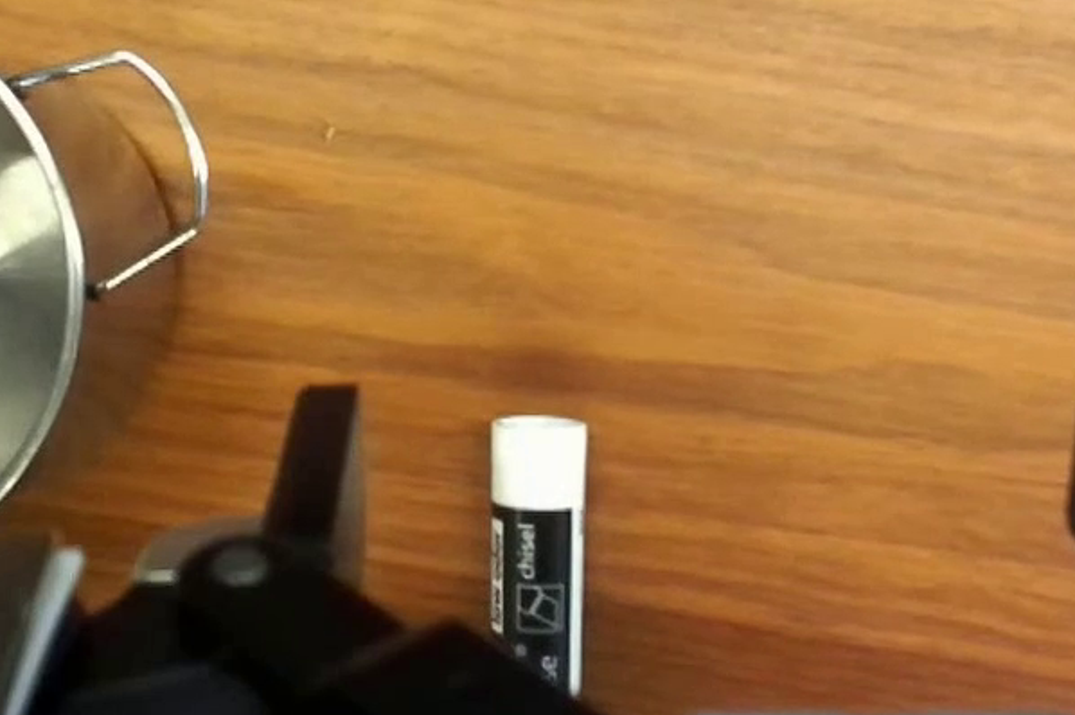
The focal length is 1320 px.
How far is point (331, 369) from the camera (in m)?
0.28
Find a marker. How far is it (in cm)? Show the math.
Pixel: (533, 439)
Edges: (492, 554), (581, 555)
Size in the image = √((581 - 492)² + (555 - 554)²) = 89 px
Actual size ≈ 1.8 cm
Depth = focal length × actual size / size in the image = 1320 × 1.8 / 89 = 26.7 cm
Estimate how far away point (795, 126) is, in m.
0.27
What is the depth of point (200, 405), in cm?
27.9
